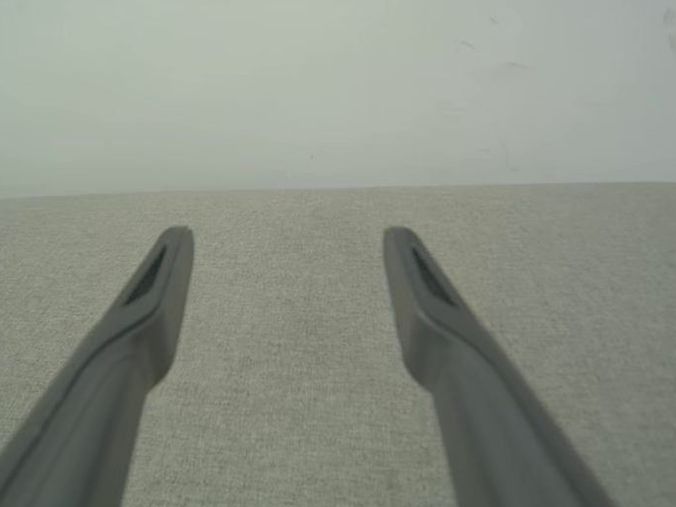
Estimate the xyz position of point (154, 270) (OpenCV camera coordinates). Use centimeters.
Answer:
(-3.6, 0.3, 9.2)

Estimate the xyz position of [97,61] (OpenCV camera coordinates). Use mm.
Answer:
(-295, -236, 546)

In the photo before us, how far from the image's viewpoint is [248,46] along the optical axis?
533 mm

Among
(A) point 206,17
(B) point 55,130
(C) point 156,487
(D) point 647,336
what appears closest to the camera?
(C) point 156,487

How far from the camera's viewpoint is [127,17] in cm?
51.6

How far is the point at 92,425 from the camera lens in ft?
0.212

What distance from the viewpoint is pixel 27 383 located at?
0.839ft

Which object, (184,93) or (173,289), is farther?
(184,93)

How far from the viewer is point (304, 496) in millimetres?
208

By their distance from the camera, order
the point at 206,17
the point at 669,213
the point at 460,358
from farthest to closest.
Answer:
1. the point at 206,17
2. the point at 669,213
3. the point at 460,358

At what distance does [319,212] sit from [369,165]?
219 mm

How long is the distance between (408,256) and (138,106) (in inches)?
22.74

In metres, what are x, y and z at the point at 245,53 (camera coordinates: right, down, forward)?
(-0.108, -0.233, 0.537)

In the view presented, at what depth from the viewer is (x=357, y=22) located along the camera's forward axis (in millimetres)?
517

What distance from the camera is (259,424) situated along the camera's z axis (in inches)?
9.25

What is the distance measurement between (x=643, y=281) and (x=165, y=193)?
15.86 inches

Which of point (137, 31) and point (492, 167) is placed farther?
point (492, 167)

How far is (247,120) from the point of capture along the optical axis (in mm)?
582

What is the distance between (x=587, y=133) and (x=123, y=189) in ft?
1.956

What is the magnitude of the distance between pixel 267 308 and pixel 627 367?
0.643 feet

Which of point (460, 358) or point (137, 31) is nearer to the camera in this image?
point (460, 358)

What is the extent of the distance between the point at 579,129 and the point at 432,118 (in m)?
0.167

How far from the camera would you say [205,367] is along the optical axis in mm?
263
